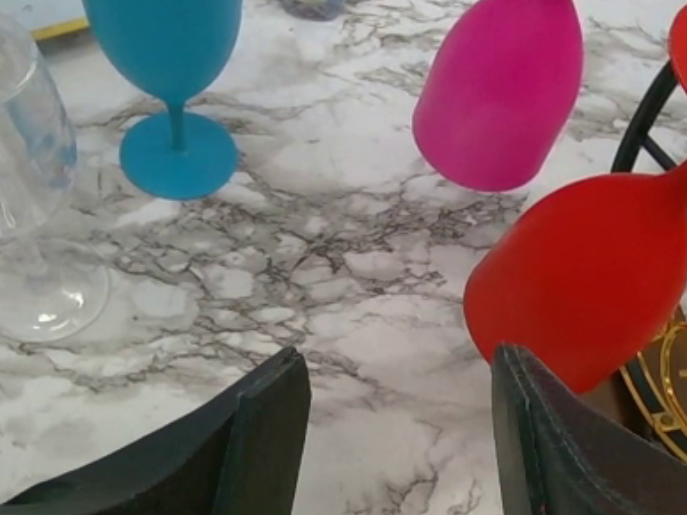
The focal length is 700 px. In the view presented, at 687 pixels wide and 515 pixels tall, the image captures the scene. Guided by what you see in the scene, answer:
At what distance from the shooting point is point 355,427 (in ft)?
1.33

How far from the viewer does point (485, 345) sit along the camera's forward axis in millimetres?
311

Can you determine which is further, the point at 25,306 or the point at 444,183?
the point at 444,183

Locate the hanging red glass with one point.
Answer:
(595, 274)

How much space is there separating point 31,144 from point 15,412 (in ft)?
0.54

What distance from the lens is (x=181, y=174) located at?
0.47 metres

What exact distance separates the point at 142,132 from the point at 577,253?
12.93 inches

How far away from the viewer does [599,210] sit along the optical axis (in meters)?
0.25

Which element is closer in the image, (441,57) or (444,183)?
(441,57)

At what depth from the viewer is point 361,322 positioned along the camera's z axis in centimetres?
44.1

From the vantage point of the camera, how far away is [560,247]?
10.40 inches

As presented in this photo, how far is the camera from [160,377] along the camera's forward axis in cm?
40.5

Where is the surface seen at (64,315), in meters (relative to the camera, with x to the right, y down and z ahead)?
(-0.156, 0.033, 0.414)

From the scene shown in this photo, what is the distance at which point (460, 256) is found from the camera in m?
0.48

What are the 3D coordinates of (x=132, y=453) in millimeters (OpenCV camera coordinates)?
(-27, 25, 92)

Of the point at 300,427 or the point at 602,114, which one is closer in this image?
the point at 300,427

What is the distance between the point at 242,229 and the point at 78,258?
0.10 m

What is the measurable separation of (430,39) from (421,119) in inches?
9.67
